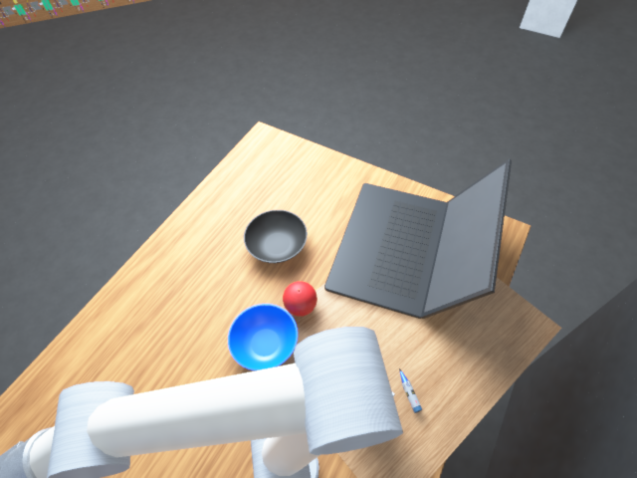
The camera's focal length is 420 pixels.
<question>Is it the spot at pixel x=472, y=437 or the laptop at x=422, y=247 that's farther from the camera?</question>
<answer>the spot at pixel x=472, y=437</answer>
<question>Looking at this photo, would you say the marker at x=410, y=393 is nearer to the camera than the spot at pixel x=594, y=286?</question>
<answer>yes</answer>
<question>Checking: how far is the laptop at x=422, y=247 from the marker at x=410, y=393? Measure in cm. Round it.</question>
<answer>35 cm</answer>
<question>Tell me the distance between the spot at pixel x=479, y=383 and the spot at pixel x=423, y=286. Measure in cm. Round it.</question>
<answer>23 cm</answer>
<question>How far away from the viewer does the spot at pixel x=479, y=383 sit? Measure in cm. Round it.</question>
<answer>86 cm</answer>
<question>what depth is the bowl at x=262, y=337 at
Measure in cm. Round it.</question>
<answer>92 cm</answer>
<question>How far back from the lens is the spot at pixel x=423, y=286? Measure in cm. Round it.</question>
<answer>97 cm</answer>
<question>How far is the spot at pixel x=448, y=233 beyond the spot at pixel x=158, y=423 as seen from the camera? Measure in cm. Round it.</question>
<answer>59 cm</answer>
